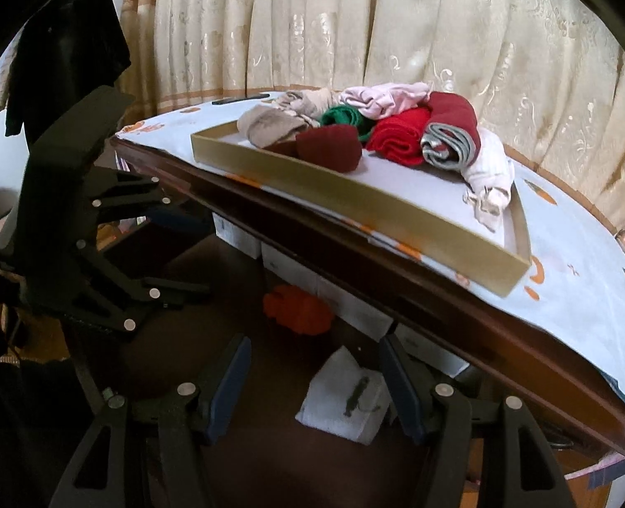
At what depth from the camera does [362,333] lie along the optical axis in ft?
0.914

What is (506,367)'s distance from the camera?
0.413ft

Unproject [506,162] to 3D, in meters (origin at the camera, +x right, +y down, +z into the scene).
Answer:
(0.204, -0.102, 0.201)

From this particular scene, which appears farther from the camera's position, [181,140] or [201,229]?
[181,140]

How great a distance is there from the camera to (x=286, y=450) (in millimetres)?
177

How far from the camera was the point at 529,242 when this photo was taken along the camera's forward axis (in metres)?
0.117

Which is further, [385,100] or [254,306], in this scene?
[254,306]

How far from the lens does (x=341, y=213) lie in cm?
16.5

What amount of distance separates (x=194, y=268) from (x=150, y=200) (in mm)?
178

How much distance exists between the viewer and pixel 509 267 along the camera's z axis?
110 mm

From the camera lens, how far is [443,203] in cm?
20.0

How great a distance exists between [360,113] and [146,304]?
0.271 m

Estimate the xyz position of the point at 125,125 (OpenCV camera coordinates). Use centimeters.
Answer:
(-116.0, -83.4, 112.4)

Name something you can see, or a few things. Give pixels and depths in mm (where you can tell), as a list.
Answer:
- white folded underwear (348, 402): 195 mm
- orange-red rolled underwear (298, 308): 247 mm
- curtain (435, 37)
- shallow tan tray (352, 194): 153 mm

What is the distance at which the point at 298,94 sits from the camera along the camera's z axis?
0.956 feet

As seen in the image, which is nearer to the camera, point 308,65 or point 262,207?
point 262,207

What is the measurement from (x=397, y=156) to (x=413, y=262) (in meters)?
0.152

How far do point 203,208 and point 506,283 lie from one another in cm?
36.6
